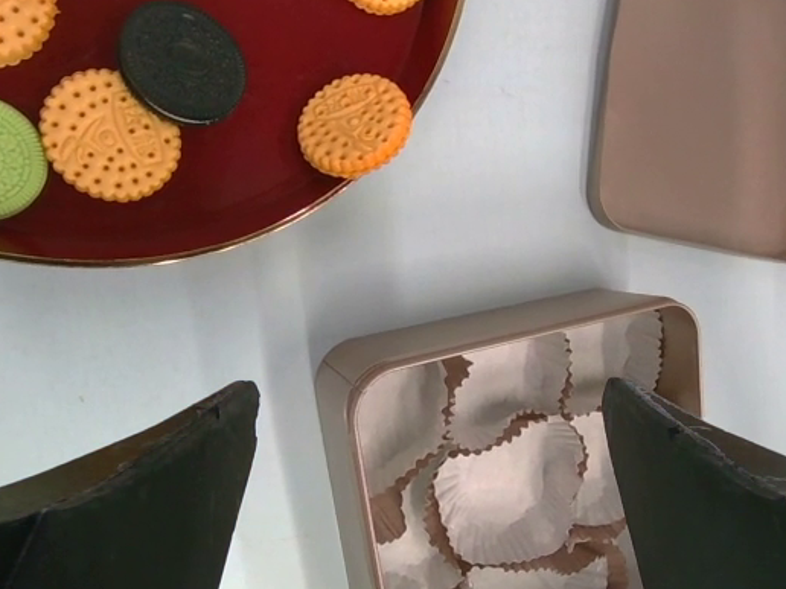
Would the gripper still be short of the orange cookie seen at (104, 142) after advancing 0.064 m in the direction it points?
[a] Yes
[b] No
a
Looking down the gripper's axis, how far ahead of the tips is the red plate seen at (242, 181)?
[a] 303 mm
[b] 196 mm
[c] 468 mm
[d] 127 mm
d
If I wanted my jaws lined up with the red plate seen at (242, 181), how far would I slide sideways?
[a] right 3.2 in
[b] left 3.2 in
b
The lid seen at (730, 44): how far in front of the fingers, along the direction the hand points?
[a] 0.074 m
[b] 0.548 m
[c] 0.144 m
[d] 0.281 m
d
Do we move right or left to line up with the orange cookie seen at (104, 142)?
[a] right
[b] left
b
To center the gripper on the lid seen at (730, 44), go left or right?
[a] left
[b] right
b
